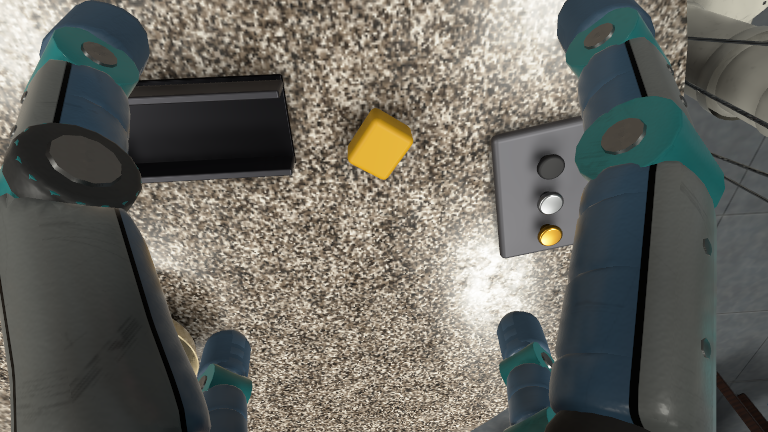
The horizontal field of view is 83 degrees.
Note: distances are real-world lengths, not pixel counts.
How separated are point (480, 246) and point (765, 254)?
6.194ft

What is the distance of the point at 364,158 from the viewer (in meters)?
0.541

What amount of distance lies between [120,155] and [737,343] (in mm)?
2930

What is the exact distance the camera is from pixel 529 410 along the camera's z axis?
117mm

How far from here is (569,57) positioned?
83 millimetres

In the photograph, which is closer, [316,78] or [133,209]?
[316,78]

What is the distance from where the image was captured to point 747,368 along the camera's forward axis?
2.383 metres

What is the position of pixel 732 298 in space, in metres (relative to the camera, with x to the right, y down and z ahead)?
(1.615, 0.382, 2.026)

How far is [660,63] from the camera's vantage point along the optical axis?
0.069 metres

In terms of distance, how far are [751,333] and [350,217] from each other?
2517 mm

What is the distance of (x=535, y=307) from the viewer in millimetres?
793

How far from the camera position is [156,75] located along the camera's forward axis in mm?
509

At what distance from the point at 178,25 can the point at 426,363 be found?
0.708m

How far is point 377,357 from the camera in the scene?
84.9cm

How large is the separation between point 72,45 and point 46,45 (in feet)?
0.034

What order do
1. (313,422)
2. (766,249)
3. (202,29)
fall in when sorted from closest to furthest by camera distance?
(202,29) → (313,422) → (766,249)

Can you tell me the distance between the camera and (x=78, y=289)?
0.047 meters

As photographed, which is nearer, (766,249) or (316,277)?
(316,277)

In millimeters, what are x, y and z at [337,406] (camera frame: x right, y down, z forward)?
(-100, 409, 940)

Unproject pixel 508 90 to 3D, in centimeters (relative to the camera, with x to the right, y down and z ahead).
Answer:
(15.6, -15.7, 54.8)

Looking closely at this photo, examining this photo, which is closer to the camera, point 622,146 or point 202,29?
point 622,146

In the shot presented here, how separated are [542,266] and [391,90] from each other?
401 mm

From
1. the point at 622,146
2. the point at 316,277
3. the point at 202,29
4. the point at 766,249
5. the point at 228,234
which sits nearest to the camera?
the point at 622,146
